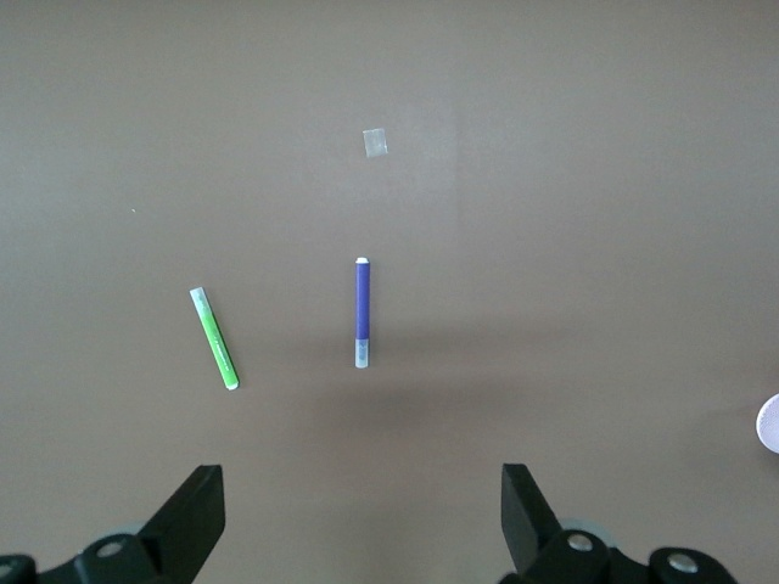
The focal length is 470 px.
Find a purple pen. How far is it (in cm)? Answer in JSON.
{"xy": [363, 267], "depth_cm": 55.3}
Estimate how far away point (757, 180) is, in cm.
51.5
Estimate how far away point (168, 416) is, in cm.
60.2
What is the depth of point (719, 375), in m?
0.551
